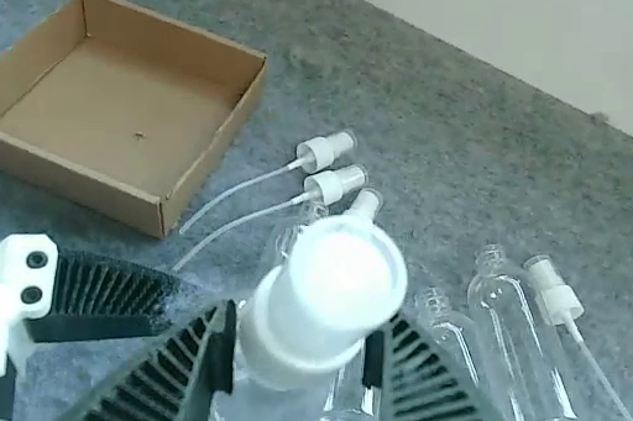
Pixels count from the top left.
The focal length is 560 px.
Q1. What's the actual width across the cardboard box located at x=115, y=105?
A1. about 0.158 metres

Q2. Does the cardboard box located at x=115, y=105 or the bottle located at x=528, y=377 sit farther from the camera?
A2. the cardboard box

